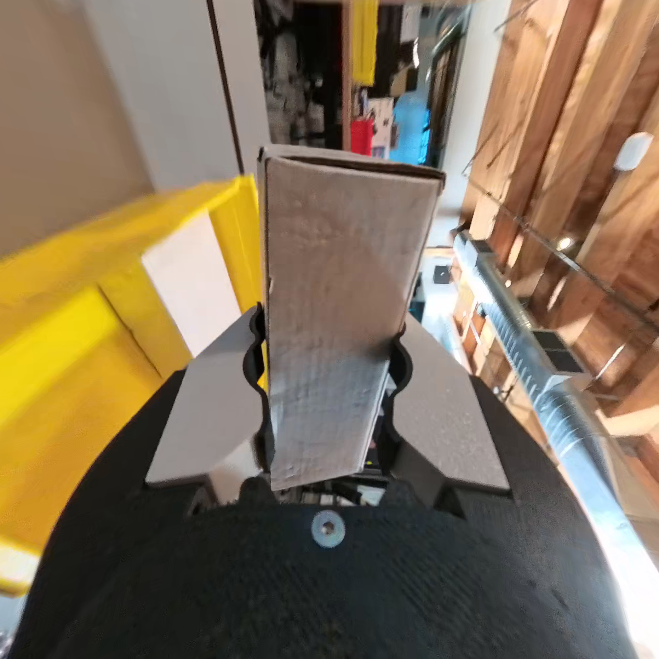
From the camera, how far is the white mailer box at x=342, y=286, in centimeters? 9.4 centimeters
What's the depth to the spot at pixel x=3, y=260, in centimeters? 17.4 centimeters
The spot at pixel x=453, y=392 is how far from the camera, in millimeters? 83 millimeters
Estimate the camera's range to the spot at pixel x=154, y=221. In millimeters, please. 194 millimeters
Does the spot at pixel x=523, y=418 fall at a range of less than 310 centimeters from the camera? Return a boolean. False
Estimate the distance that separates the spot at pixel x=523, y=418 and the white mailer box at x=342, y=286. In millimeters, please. 5375 millimeters
